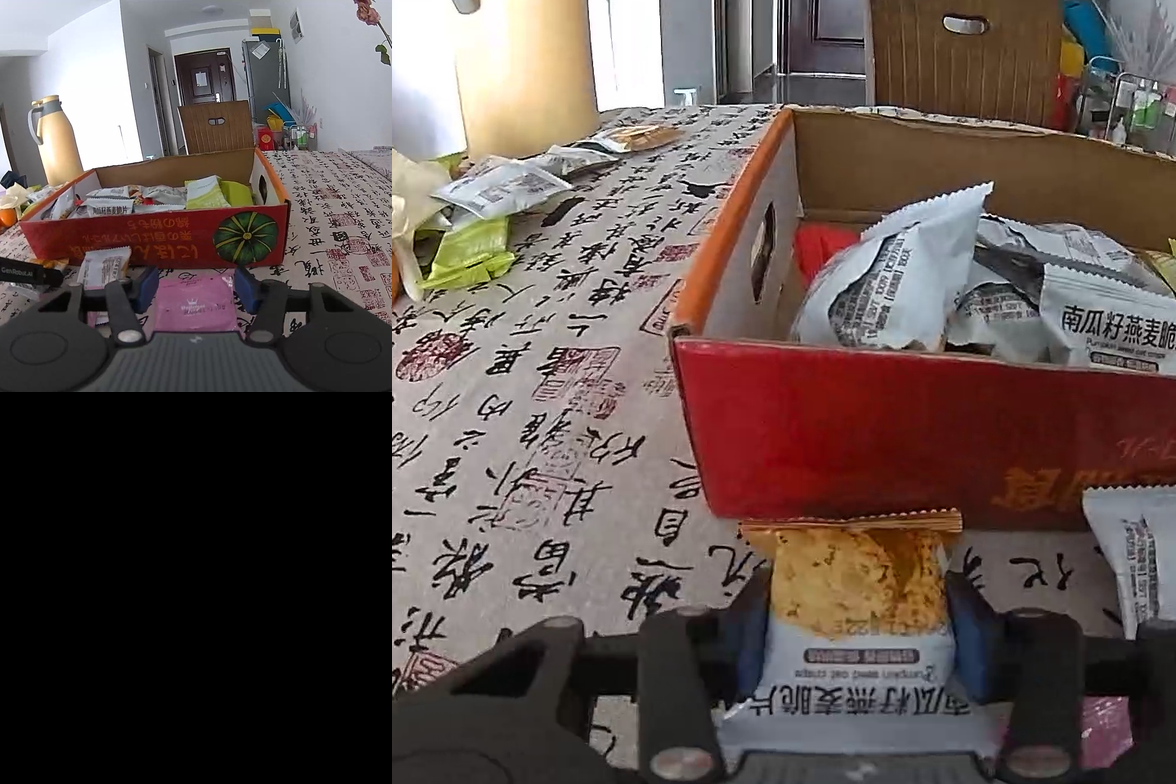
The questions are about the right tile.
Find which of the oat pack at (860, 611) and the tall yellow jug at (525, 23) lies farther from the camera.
The tall yellow jug.
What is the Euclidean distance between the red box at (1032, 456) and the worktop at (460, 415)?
222 mm.
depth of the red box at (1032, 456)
154 mm.
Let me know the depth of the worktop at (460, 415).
237 mm.
